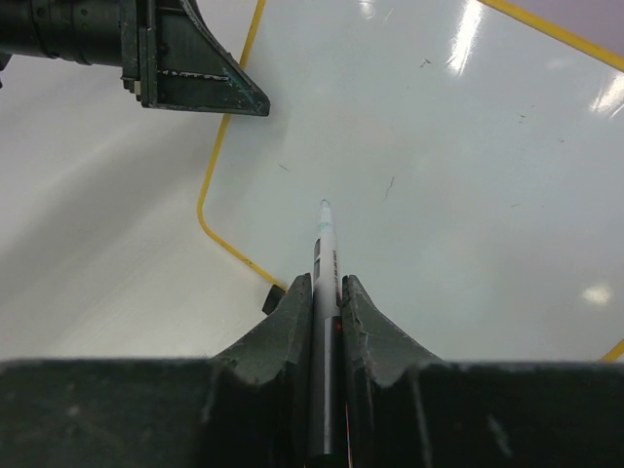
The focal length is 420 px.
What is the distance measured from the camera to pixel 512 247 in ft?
0.92

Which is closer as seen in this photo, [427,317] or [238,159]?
[427,317]

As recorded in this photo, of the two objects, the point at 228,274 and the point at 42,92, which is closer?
the point at 228,274

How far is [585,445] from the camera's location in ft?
0.09

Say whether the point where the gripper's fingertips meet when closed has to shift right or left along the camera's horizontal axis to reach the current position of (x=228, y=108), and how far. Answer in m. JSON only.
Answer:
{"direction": "left", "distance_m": 0.065}

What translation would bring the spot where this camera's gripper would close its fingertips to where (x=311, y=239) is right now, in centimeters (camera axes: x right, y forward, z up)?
(-0.6, 21.0, 1.3)

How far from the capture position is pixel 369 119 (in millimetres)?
302

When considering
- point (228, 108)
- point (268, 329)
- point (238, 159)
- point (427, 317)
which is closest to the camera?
point (268, 329)

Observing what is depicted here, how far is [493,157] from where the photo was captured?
0.882 feet

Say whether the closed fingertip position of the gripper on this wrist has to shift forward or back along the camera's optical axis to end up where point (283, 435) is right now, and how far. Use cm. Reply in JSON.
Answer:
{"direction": "back", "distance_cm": 8.9}

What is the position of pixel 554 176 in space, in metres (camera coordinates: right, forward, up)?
(0.152, 0.255, 0.036)

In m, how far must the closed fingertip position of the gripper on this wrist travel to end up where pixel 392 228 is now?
0.18

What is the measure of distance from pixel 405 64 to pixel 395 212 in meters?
0.10

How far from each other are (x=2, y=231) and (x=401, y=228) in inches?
15.50

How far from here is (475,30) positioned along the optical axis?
0.25 meters

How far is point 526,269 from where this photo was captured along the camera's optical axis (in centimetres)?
28.0

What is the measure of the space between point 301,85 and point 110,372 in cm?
31.0

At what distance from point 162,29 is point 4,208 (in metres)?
0.30

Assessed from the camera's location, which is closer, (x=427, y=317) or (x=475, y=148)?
(x=475, y=148)

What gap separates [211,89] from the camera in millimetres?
294

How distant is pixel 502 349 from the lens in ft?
1.01

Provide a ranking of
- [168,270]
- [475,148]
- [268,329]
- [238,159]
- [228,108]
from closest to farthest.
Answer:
[268,329], [475,148], [228,108], [238,159], [168,270]

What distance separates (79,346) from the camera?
0.39 m

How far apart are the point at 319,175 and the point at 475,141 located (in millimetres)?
121

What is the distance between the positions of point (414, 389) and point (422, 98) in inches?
10.68

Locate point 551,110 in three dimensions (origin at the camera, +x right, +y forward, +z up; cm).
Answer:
(14.4, 24.5, 7.4)

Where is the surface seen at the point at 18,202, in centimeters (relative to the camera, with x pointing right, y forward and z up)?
(-30.3, 44.8, 3.3)
